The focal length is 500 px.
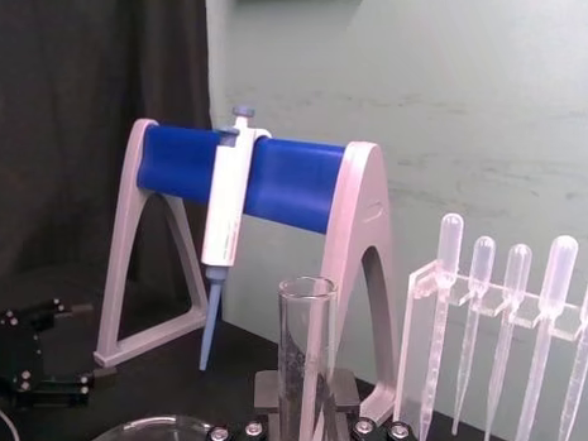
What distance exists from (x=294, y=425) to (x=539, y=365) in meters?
0.25

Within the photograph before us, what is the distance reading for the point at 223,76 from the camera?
0.95m

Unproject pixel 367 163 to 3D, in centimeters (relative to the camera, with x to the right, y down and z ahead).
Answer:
(5.3, -4.1, 36.4)

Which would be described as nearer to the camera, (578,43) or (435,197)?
(578,43)

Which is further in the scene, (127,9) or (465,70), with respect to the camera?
(127,9)

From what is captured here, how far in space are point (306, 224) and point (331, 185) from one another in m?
0.04

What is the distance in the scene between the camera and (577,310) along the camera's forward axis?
0.31 m

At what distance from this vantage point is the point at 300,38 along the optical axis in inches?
32.71

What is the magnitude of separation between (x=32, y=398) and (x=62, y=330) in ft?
0.90

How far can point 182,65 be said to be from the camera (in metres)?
0.89

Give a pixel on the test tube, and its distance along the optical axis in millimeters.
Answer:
(304, 356), 140 millimeters

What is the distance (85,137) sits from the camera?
31.76 inches

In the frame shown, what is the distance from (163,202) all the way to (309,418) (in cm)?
47.7

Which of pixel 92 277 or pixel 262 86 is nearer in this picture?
pixel 92 277

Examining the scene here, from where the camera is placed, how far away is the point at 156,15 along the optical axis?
832 millimetres

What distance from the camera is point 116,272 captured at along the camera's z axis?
1.789 ft

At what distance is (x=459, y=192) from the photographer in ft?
2.44

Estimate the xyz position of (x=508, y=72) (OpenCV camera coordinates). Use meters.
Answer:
(0.278, -0.192, 0.663)
